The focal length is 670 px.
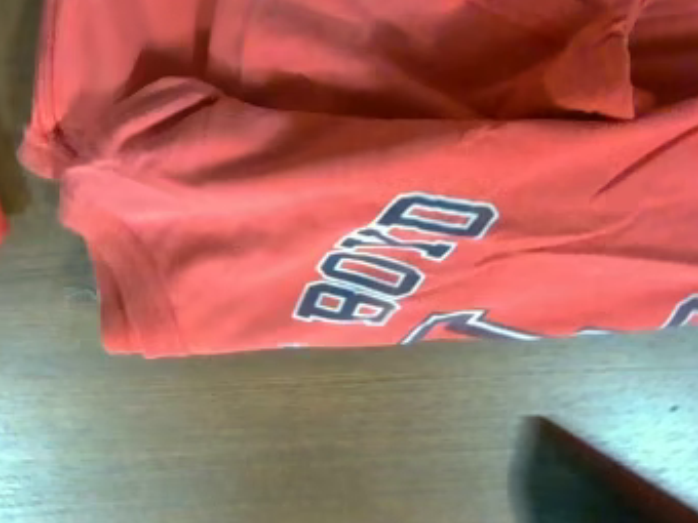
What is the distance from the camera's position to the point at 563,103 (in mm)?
272

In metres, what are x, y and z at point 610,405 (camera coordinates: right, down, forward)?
(0.133, 0.074, 0.373)

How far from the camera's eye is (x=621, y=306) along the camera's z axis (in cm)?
33.7

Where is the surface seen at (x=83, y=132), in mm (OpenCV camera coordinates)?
(-119, -58, 281)

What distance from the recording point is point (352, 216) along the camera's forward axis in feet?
0.931

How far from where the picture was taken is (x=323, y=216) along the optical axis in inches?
11.16

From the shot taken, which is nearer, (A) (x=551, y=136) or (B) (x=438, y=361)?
(A) (x=551, y=136)

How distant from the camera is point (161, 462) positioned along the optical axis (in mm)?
366

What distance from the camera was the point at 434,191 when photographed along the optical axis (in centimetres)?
27.9

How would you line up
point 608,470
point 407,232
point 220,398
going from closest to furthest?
point 608,470 < point 407,232 < point 220,398

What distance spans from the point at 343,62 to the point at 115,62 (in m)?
0.100

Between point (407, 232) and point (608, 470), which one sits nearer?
point (608, 470)

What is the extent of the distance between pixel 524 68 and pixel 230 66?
0.128 metres

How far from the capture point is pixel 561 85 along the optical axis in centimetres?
27.3

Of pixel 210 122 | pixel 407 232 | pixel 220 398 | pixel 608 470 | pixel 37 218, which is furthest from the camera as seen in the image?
pixel 220 398

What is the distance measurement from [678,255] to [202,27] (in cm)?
23.2

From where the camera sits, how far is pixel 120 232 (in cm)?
29.0

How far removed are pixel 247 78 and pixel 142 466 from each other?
22.3 centimetres

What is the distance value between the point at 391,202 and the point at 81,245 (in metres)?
0.158

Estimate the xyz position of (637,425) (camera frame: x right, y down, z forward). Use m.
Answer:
(0.148, 0.085, 0.379)

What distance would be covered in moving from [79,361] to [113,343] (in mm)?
59

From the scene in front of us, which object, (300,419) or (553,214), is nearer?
(553,214)

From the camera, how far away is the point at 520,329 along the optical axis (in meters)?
0.343
